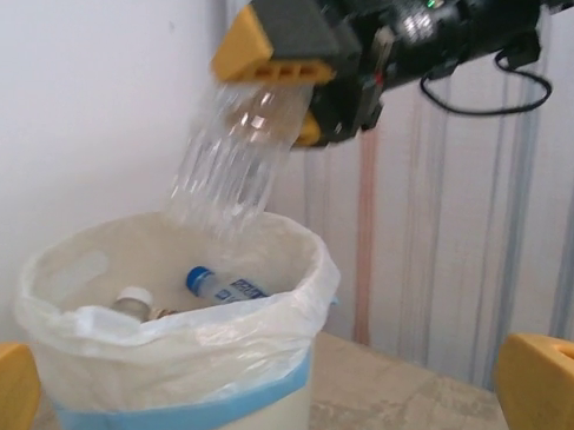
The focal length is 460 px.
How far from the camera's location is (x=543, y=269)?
0.660m

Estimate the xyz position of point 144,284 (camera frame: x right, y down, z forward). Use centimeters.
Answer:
(-16.8, 8.1, 53.5)

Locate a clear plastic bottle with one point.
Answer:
[233,164]

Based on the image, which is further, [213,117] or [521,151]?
[521,151]

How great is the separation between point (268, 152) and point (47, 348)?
0.662 ft

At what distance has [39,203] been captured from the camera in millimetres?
645

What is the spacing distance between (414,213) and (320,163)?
185mm

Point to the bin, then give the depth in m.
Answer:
(180, 382), 0.303 m

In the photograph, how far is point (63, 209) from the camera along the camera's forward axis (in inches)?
26.70

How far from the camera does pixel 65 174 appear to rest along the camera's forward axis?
66.9cm

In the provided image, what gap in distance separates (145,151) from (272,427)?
21.90 inches

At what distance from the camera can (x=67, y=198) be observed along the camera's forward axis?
2.231ft

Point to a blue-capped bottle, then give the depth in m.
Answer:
(222, 288), 0.480 m

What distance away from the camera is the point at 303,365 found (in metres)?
0.346

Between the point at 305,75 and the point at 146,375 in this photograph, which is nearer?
the point at 305,75

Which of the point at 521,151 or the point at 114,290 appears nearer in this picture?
the point at 114,290

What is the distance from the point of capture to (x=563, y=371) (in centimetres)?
7.7

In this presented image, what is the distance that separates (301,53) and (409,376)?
2.004 feet

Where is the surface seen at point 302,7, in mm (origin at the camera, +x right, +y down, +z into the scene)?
(8, -111, 240)

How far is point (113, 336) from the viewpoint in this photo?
28.3 cm
